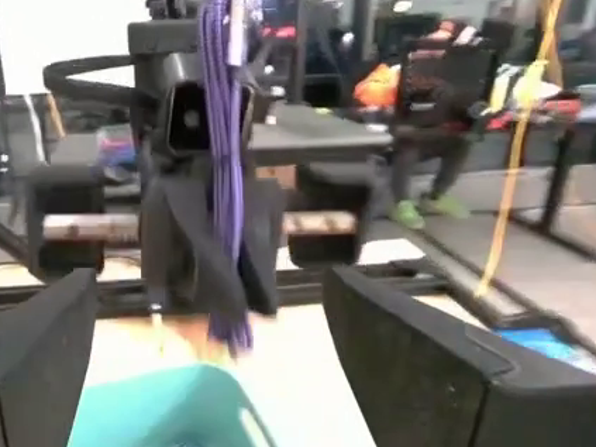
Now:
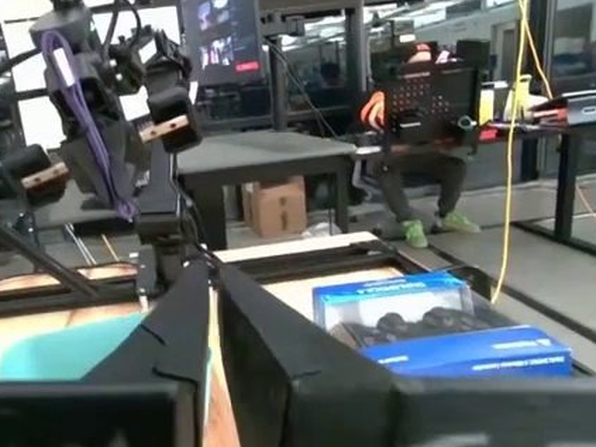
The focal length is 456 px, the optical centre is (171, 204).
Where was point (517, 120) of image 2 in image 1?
[528, 110]
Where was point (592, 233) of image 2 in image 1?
[574, 227]
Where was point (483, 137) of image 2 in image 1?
[492, 126]
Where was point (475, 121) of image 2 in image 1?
[487, 109]
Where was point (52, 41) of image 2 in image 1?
moved
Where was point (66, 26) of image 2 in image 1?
moved
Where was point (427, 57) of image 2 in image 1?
[448, 34]
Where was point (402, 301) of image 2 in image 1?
hidden
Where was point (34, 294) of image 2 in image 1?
[18, 296]
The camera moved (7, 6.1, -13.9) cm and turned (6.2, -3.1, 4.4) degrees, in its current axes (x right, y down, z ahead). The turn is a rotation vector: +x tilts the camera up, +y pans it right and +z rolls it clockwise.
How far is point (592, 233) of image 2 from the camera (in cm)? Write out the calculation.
Match in image 1: (574, 227)
Lens distortion: too large to triangulate
Estimated depth: about 267.4 cm
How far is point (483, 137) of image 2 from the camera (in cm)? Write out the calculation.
Match in image 1: (492, 126)
Lens distortion: small
With the camera's turn undone = (492, 126) rotated by (-6.2, 3.1, -4.4) degrees = (520, 148)
Disparity in x = 520 - 483 = 37 px
Pixels from centre = 520 - 171 = 349 px
Depth = (focal length * move right - pixels from centre * move ahead) / disparity = (456 * 7 - 349 * (-13.9)) / 37 = (3192 - (-4851.1)) / 37 = 8043.1 / 37 = 217.4 cm
